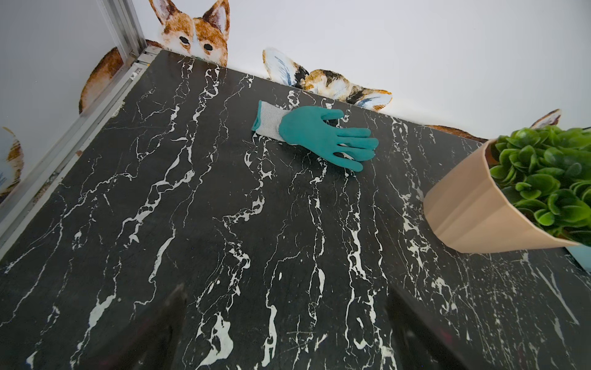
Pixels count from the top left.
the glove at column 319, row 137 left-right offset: right 5.2 centimeters
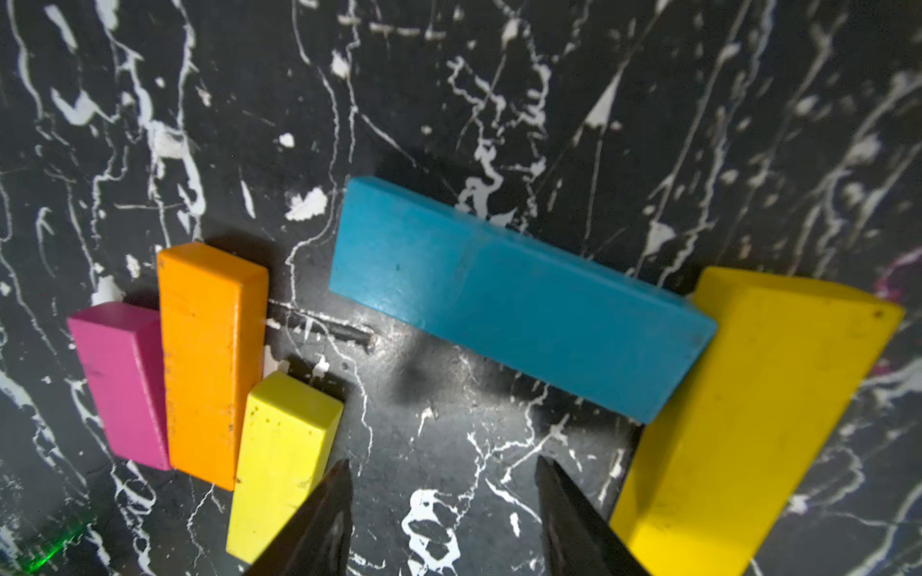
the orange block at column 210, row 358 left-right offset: left 7.9 centimeters
